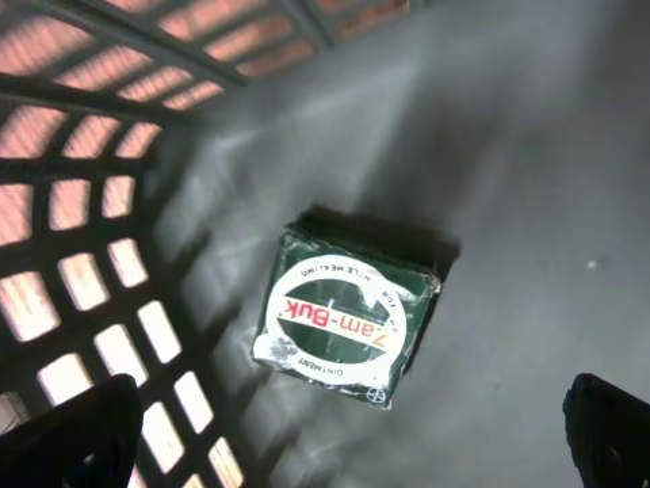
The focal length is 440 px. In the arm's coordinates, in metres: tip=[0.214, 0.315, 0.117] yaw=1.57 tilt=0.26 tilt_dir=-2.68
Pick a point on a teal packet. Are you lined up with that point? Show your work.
Teal packet: pixel (350, 293)
Spot straight below the gripper: (369, 289)
Error right in the image ≈ -0.008 m
Error up in the image ≈ -0.002 m
Image right, in the arm's axes = (cos(yaw), sin(yaw)) = (cos(1.57), sin(1.57)) = (0.001, 1.000)
Image up, in the arm's axes = (-sin(yaw), cos(yaw)) = (-1.000, 0.001)
Move = error right * image right + error up * image up = -0.008 * (0.001, 1.000) + (-0.002) * (-1.000, 0.001) = (0.002, -0.008) m
Goal = tip + move = (0.214, 0.315) + (0.002, -0.008) = (0.216, 0.307) m
Distance to move = sqrt(0.002^2 + (-0.008)^2) = 0.008 m
Lined up (within 0.02 m)? 0.008 < 0.02, so yes
